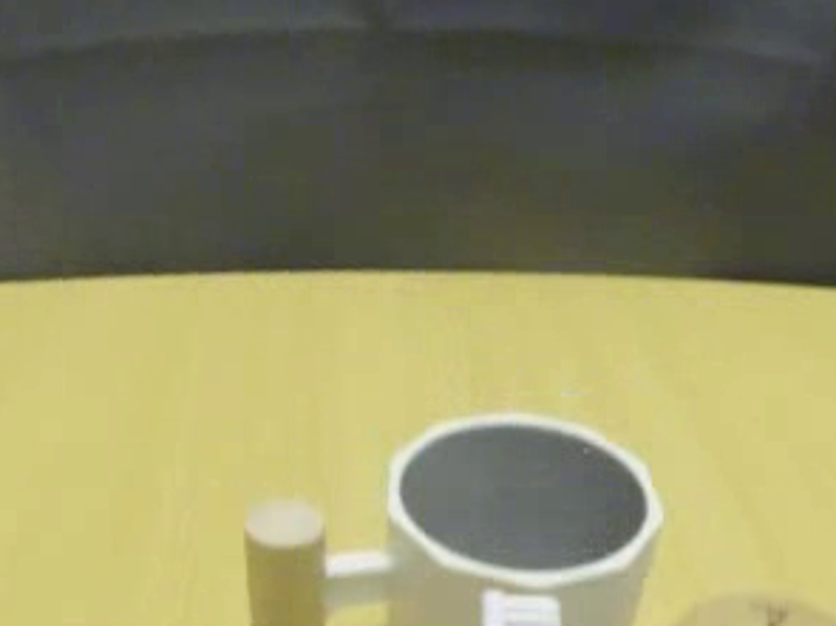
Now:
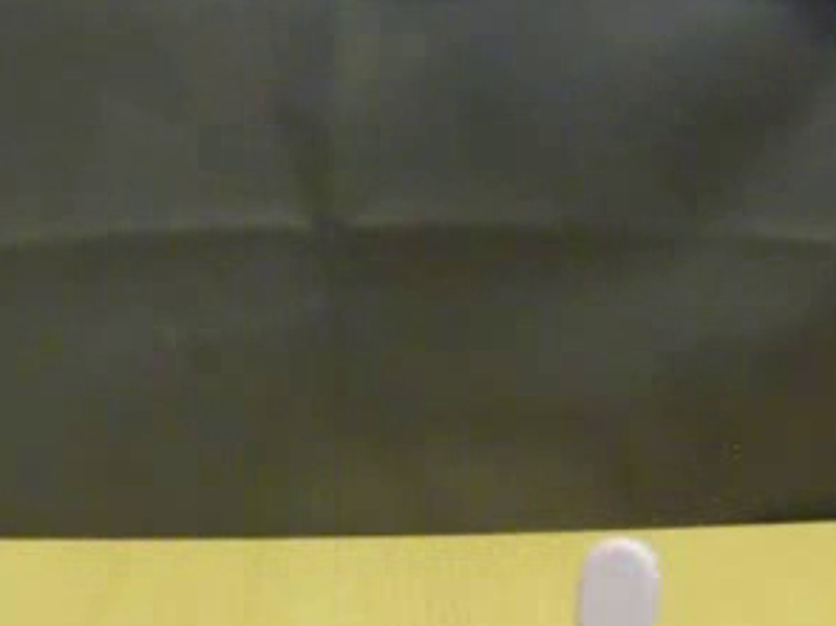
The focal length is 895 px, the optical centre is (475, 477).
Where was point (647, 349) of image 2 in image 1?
[640, 140]
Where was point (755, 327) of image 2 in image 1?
[731, 127]
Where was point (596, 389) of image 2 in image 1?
[597, 170]
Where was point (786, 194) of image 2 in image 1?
[762, 22]
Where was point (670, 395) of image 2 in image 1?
[658, 178]
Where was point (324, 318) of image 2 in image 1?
[375, 107]
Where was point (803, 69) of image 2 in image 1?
out of view
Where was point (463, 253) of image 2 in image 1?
[491, 57]
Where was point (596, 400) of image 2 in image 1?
[596, 179]
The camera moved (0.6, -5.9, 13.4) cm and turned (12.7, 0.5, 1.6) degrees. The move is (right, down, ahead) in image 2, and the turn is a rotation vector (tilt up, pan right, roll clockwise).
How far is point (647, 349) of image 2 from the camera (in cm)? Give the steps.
In image 1: (640, 140)
Lens distortion: too large to triangulate
Depth ≈ 56.5 cm
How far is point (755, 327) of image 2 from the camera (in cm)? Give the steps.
In image 1: (731, 127)
Lens distortion: too large to triangulate
Depth ≈ 56.5 cm
